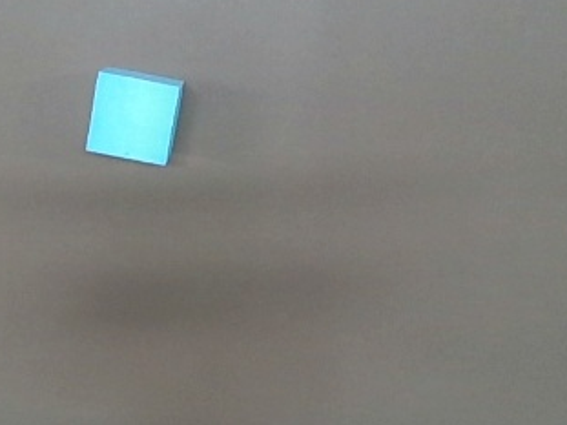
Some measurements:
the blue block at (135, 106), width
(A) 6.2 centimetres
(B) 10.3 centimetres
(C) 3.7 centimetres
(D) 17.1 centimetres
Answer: A
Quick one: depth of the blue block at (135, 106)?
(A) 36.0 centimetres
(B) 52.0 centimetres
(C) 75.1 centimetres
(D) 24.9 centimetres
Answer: B
